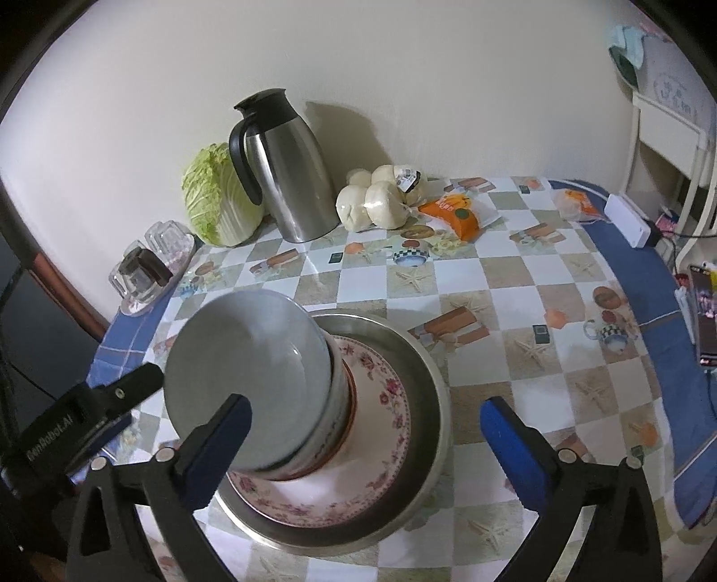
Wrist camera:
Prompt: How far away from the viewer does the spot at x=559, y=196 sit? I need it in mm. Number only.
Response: 375

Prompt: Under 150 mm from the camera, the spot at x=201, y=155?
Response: No

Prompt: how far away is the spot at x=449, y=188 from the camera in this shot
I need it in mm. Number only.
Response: 482

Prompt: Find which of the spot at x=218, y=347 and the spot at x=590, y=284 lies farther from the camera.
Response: spot at x=590, y=284

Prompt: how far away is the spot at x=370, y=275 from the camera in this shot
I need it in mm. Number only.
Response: 387

